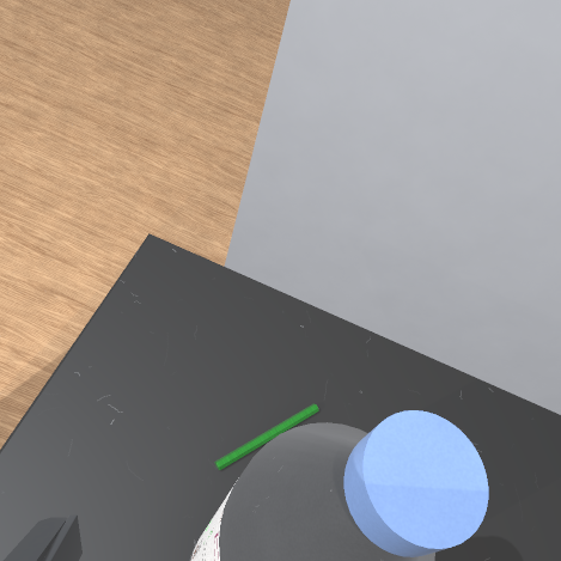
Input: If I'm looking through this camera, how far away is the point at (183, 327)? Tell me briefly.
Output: The point at (183, 327) sits about 0.366 m away.
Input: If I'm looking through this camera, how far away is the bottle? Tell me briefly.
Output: The bottle sits about 0.142 m away.
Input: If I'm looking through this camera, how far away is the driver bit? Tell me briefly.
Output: The driver bit sits about 0.336 m away.
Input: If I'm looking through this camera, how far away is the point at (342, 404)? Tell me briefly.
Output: The point at (342, 404) sits about 0.366 m away.
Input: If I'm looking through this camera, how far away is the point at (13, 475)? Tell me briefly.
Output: The point at (13, 475) sits about 0.294 m away.
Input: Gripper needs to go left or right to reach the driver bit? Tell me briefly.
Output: Left!
